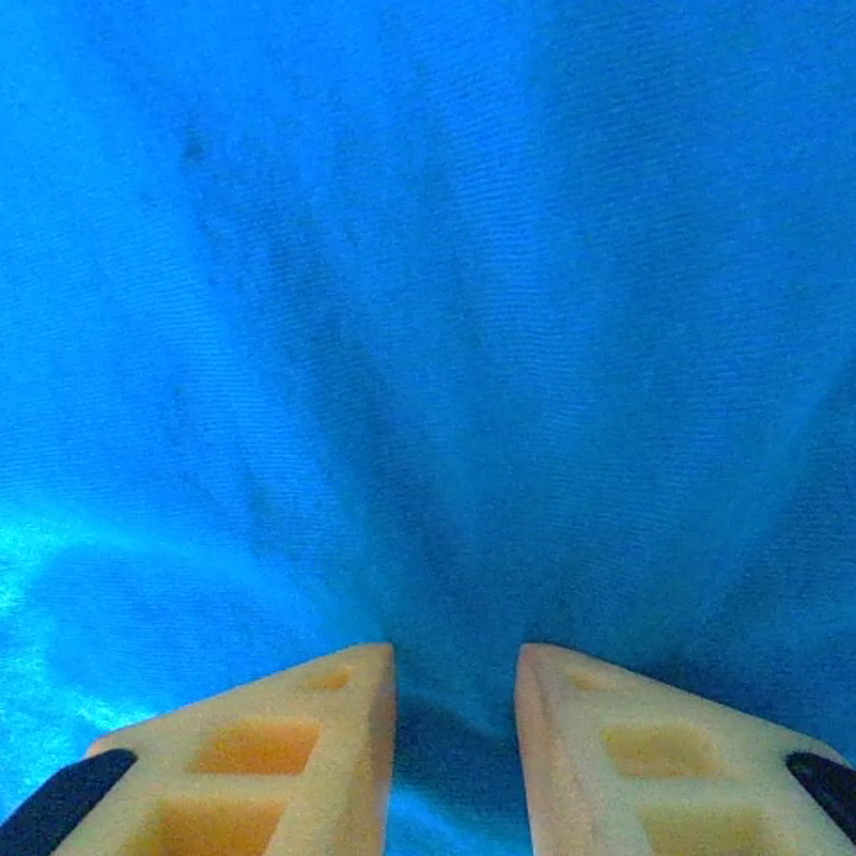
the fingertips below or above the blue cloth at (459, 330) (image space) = below
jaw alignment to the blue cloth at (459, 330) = left by 0 cm and up by 5 cm
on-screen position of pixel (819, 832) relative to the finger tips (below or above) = below
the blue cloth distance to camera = 7 cm
